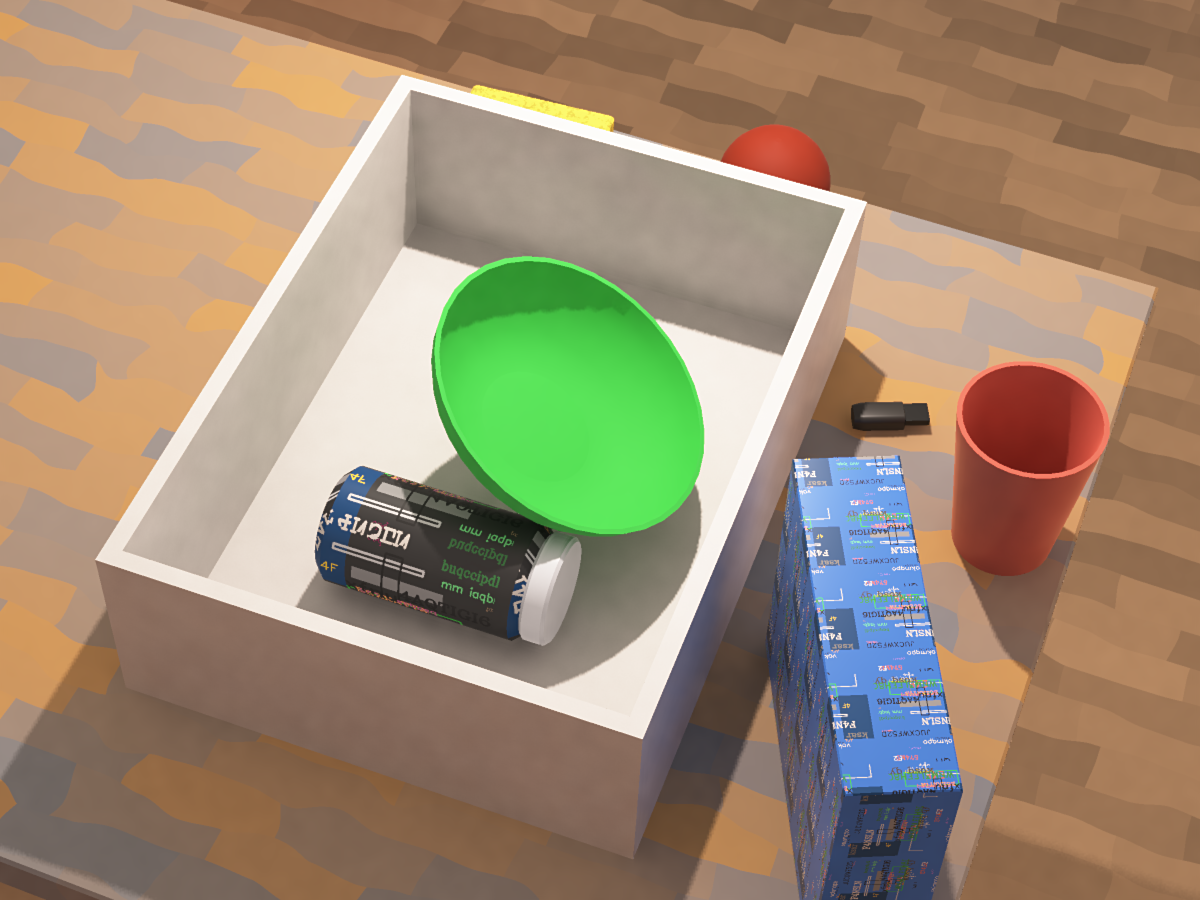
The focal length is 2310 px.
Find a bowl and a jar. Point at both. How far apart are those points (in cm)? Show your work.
Bowl: pixel (566, 398), depth ≈ 135.8 cm
Jar: pixel (447, 556), depth ≈ 126.5 cm
Gap across the image ≈ 10.9 cm
Depth gap = 135.8 - 126.5 = 9.3 cm
Straight-line distance = √(gap across the image² + depth gap²) = √(10.9² + 9.3²) = 14.3 cm
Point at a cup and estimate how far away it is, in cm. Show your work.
Pixel: (1026, 438)
Edge pixels: (961, 555), (1060, 369)
Apparent size = √((1060 - 961)² + (555 - 369)²) = 211 px
Physical size ≈ 12.5 cm
Distance = focal length × physical size / apparent size = 2310 × 12.5 / 211 = 136.8 cm
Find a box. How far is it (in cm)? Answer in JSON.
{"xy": [859, 688], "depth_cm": 109.6}
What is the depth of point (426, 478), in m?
1.38
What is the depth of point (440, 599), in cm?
127.3
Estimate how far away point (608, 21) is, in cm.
280.3
